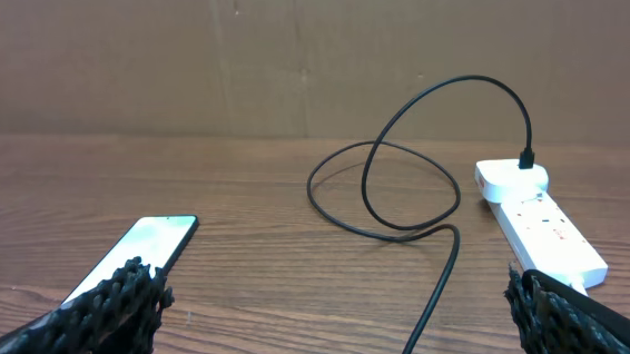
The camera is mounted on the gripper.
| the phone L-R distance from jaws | 20.5 cm left |
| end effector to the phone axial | 24.7 cm |
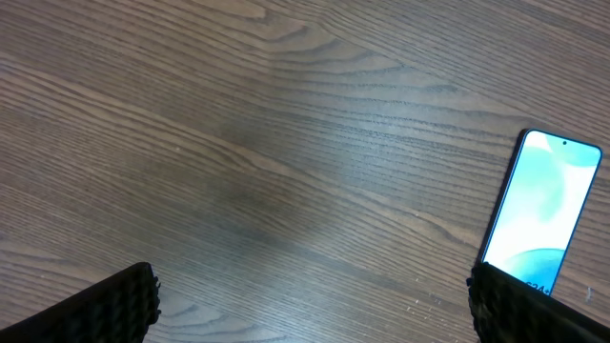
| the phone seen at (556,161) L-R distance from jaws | 23.1 cm right |
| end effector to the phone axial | 18.8 cm |
